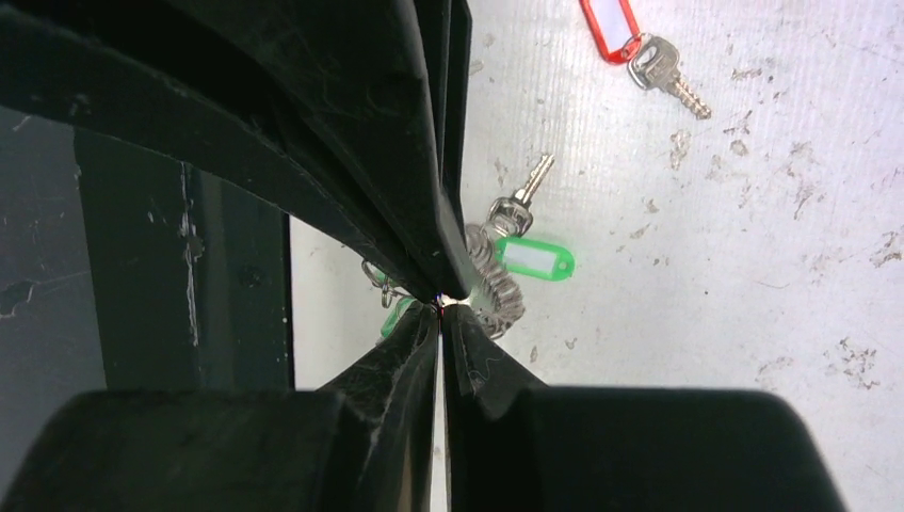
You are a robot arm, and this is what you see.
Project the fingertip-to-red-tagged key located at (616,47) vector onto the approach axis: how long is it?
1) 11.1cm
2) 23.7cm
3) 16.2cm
3
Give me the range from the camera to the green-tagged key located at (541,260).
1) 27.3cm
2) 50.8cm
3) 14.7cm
1
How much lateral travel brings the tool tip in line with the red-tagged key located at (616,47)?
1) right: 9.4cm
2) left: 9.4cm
1
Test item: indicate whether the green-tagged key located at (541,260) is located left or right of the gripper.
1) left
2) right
2
